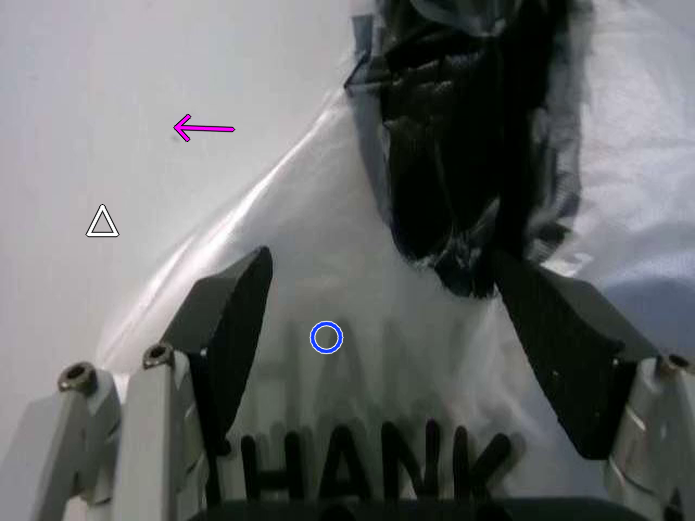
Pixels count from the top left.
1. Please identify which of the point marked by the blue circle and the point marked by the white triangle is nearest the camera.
point marked by the blue circle
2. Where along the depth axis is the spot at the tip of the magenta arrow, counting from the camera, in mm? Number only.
171
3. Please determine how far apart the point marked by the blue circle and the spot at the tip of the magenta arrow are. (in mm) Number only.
110
